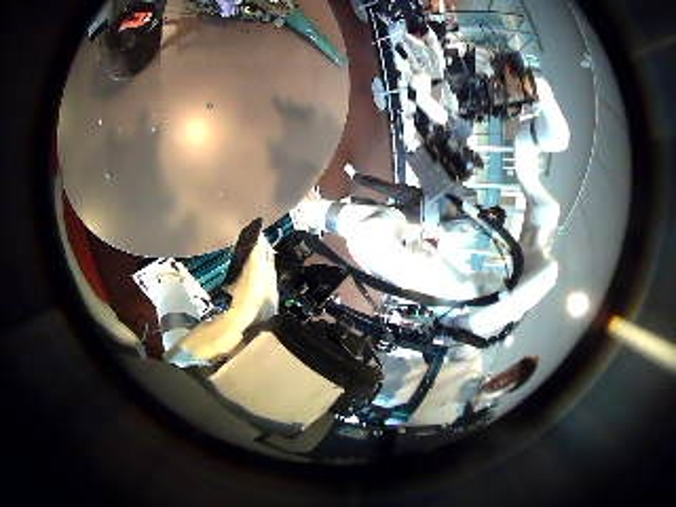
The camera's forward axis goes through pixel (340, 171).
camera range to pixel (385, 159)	116.9 inches
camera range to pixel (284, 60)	13.0 inches
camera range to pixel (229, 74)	9.3 inches
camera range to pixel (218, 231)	9.6 inches
